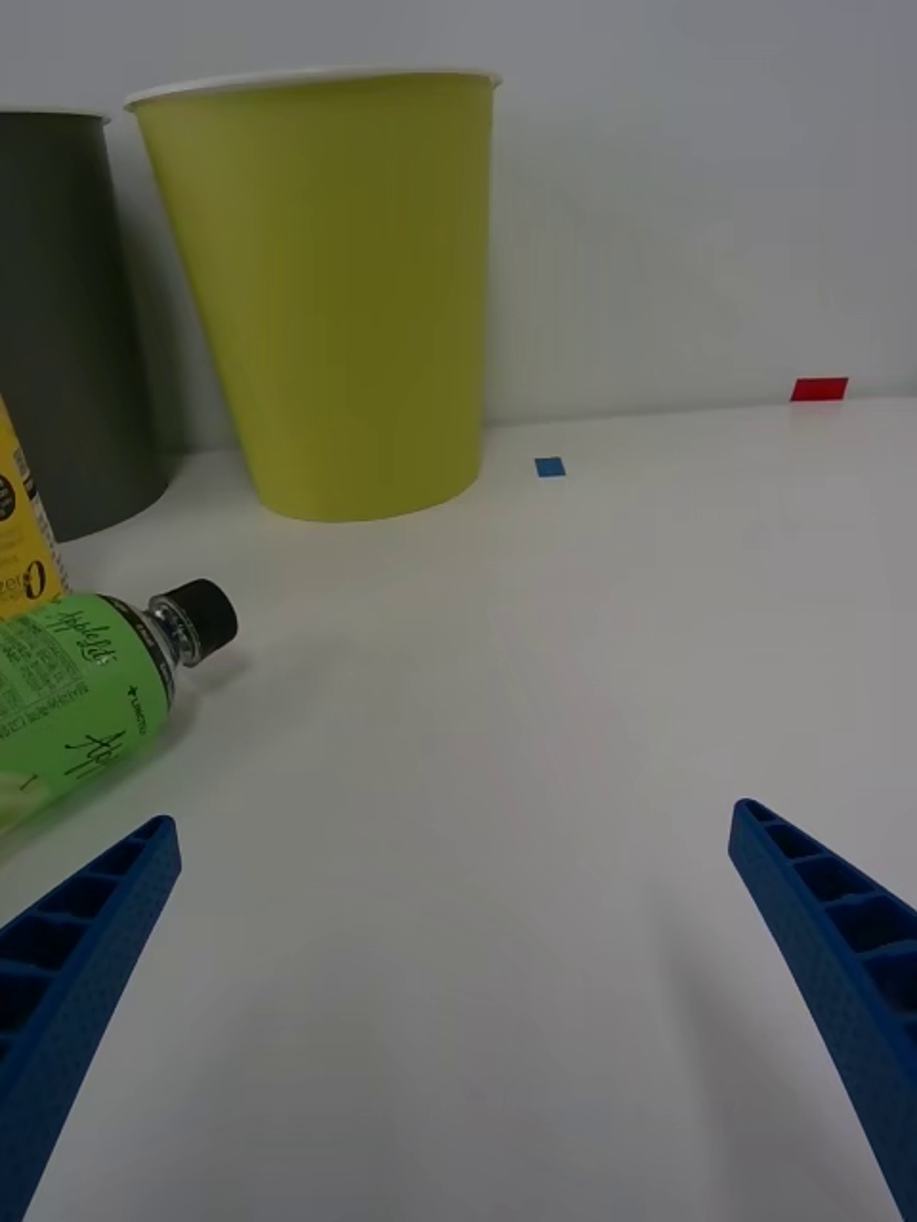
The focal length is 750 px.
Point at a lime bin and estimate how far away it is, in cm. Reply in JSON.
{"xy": [335, 287], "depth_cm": 38.7}
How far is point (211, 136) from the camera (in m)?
0.350
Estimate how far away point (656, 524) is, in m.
0.436
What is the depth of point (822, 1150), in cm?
16.1
